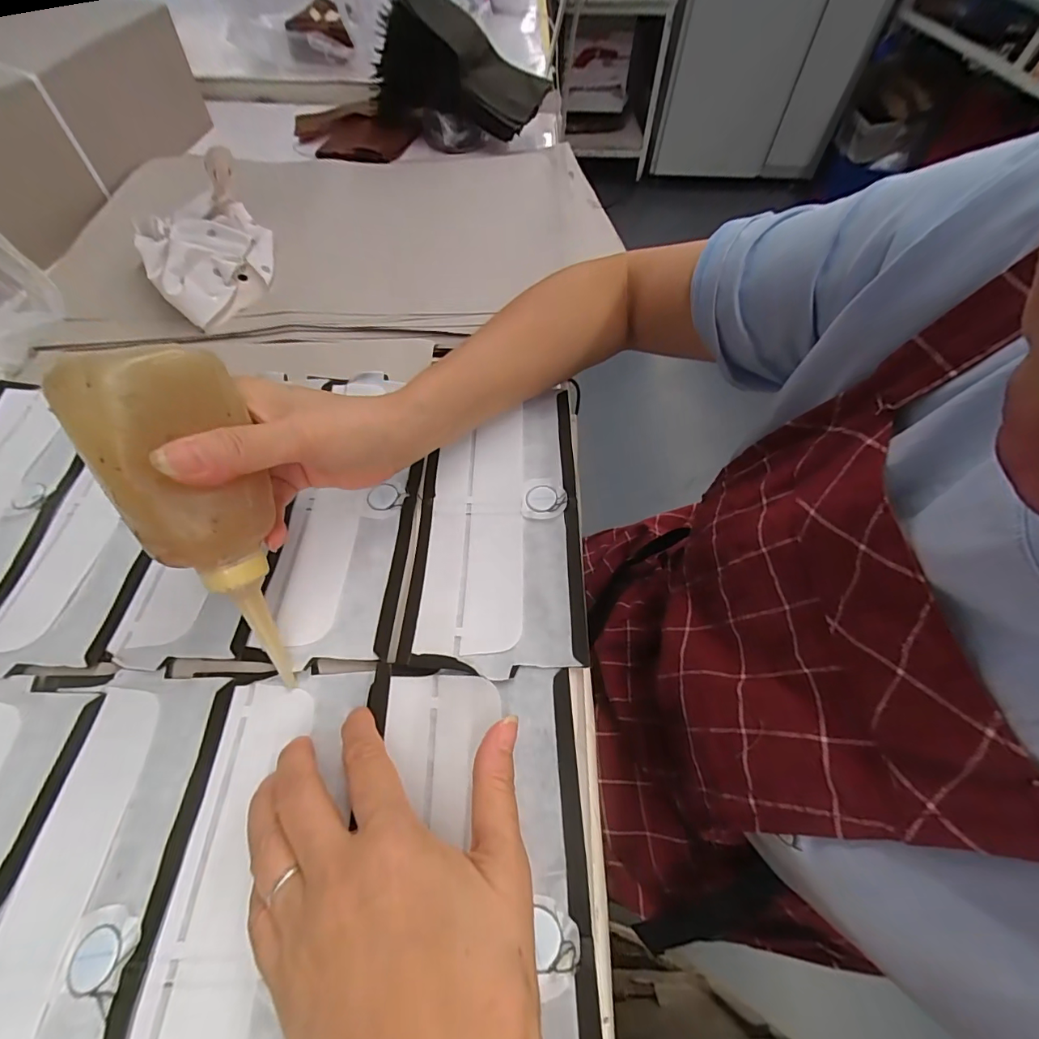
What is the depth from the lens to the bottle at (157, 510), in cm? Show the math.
Edges: (84, 354), (290, 687)
Physical span across the view ≈ 19.3 cm
Span in the image = √((290 - 84)² + (687 - 354)²) = 392 px
Focal length ≈ 460 px
Distance = focal length · physical span / span in the image = 460 · 19.3 / 392 = 22.6 cm
